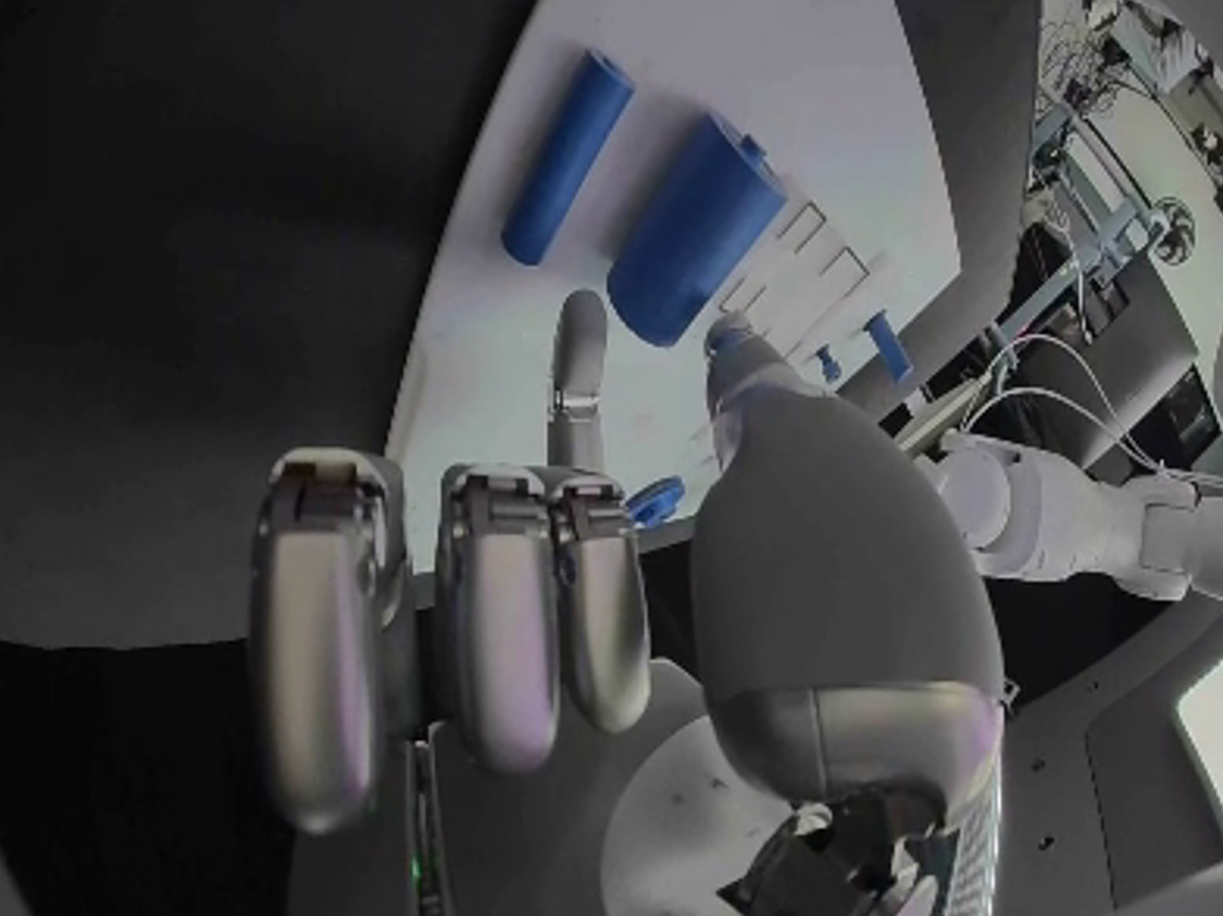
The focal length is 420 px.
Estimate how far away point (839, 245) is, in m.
0.175
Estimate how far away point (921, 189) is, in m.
0.199
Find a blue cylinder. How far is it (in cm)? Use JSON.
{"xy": [598, 95], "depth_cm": 8.8}
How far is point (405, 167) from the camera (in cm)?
9.3
